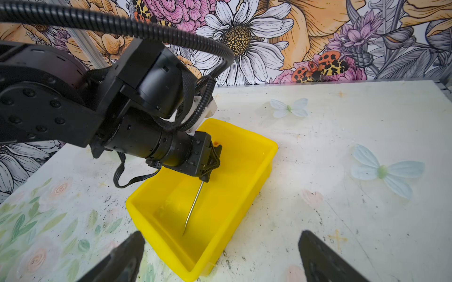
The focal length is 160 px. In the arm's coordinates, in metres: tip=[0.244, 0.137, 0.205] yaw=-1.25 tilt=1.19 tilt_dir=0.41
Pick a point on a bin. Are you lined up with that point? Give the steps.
Bin: pixel (269, 146)
Going straight down, the gripper lands at: (248, 270)
Error right in the image ≈ 0.063 m
Error up in the image ≈ 0.164 m
Image right, in the arm's axes = (cos(yaw), sin(yaw)) = (cos(-1.25), sin(-1.25)) = (0.315, -0.949)
Image up, in the arm's axes = (-sin(yaw), cos(yaw)) = (0.949, 0.315)
Move = error right · image right + error up · image up = 0.063 · (0.315, -0.949) + 0.164 · (0.949, 0.315) = (0.175, -0.008) m
New position = tip + move = (0.244, 0.137) + (0.175, -0.008) = (0.419, 0.129) m
Length of the move = √(0.175² + (-0.008)²) = 0.175 m
Lined up (within 0.02 m)? 0.175 ≥ 0.02, so no
